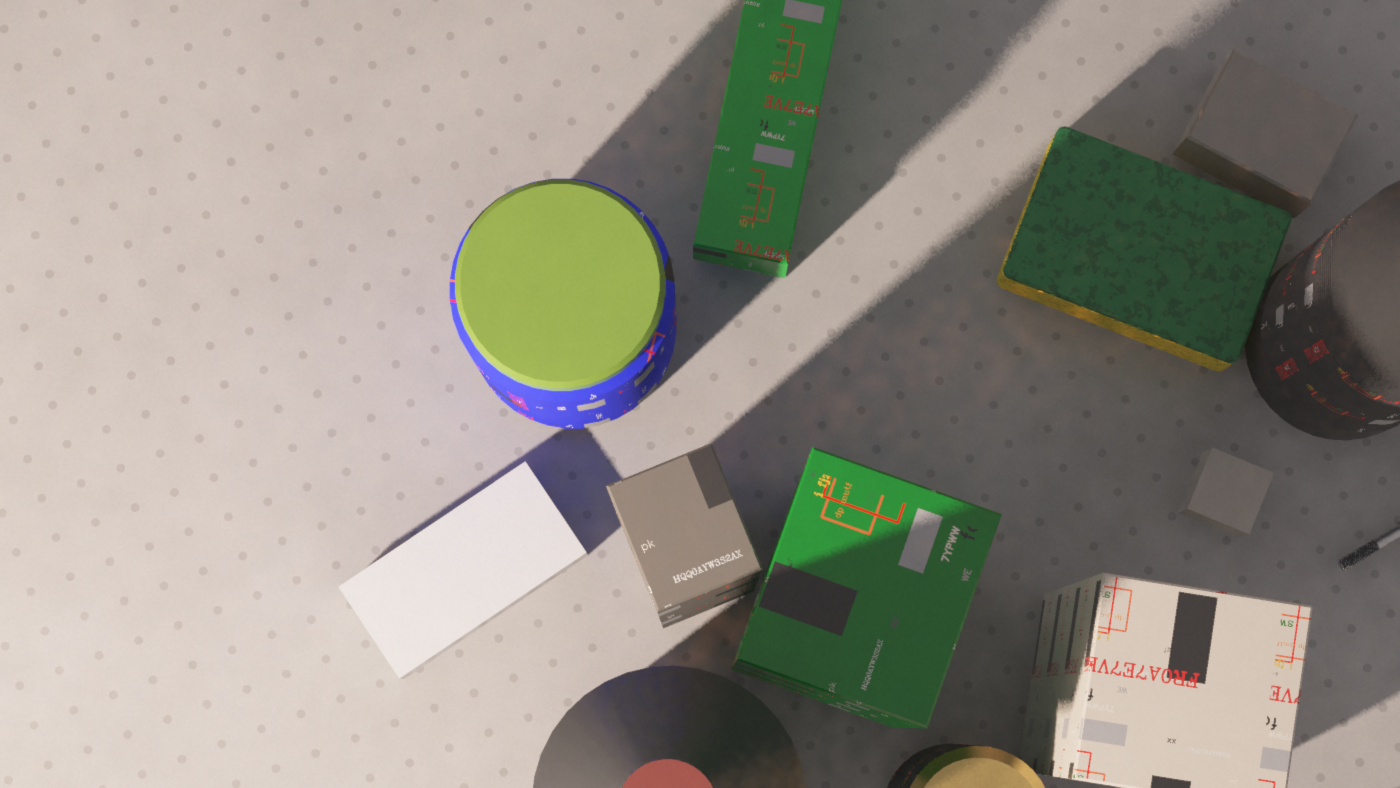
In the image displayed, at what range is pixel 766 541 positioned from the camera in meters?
1.331

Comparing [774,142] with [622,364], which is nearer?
[622,364]

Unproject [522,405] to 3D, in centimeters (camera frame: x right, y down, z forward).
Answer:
(-6.6, 0.4, 127.0)

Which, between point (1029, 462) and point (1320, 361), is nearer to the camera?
point (1320, 361)

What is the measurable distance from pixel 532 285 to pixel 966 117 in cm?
22.9

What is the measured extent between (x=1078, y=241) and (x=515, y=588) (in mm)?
252

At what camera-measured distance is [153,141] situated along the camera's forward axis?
1.345 metres

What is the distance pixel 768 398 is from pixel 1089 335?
128 millimetres

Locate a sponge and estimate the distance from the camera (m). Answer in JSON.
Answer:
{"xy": [1144, 249], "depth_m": 1.305}

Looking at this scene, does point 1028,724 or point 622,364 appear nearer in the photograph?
point 622,364

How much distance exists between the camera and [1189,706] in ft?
3.703

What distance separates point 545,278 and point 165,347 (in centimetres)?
20.7

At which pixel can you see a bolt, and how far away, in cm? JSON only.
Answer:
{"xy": [1370, 547], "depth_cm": 132.5}

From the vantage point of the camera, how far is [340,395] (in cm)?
133.6

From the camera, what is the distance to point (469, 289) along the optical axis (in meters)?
1.202

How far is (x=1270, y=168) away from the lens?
130.4cm

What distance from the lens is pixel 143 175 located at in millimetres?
1344

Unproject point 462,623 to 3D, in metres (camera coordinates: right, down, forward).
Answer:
(-0.091, 0.088, 1.305)

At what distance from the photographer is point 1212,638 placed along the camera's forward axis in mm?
1131
